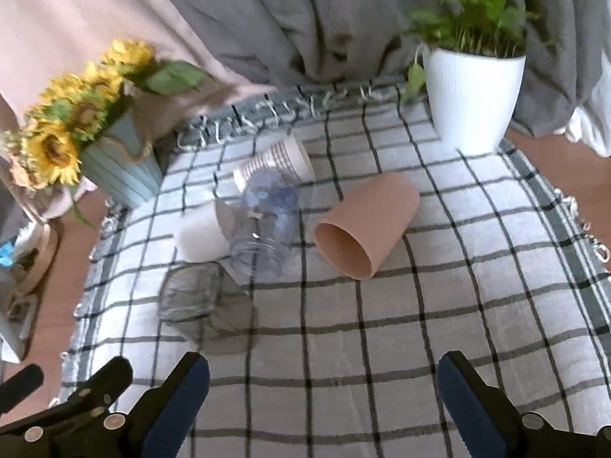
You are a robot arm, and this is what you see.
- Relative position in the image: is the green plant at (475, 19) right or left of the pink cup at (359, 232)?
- Right.
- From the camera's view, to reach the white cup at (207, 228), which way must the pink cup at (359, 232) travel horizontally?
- Left.
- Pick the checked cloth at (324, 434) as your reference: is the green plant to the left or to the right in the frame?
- Right.
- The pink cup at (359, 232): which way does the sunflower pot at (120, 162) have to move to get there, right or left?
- Right.
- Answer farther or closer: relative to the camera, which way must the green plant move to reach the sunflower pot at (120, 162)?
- Farther.
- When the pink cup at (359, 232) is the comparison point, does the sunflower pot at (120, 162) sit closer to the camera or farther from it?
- Farther.
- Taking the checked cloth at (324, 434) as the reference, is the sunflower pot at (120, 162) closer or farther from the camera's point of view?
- Farther.
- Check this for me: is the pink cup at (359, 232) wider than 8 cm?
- No.
